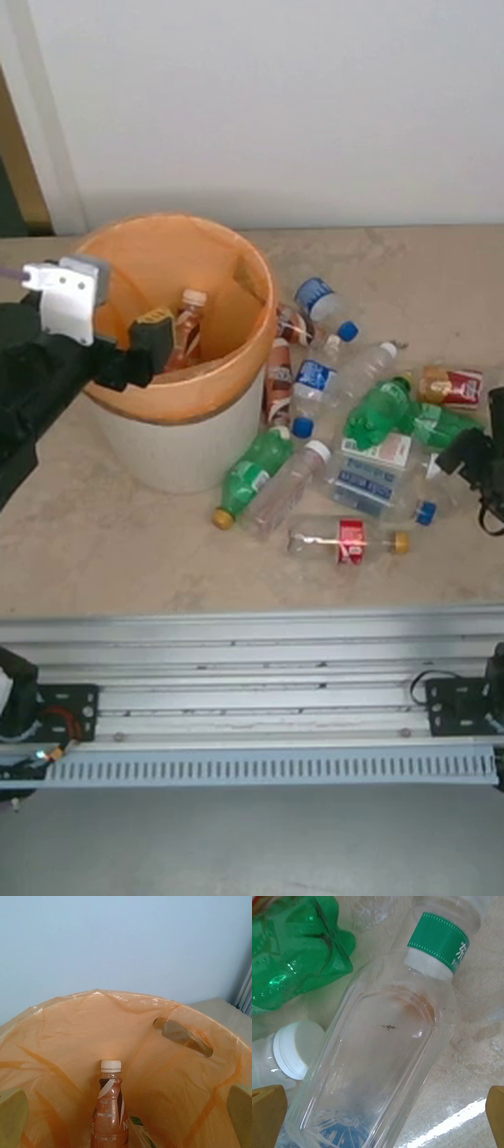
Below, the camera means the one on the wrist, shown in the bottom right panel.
Please say distance from gripper finger tip until the green bottle at (275, 954). A rough figure will do.
99 mm
